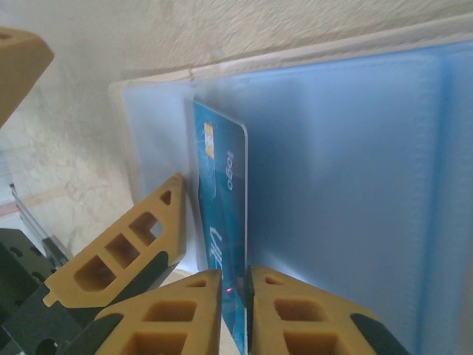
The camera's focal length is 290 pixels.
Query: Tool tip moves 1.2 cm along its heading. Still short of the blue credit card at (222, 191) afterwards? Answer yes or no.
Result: Yes.
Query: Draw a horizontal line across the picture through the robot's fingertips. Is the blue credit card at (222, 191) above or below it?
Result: Above.
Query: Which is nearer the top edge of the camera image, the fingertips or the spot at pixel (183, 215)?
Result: The spot at pixel (183, 215).
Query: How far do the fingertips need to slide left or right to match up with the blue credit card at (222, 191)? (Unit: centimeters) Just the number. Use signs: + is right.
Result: -0.6
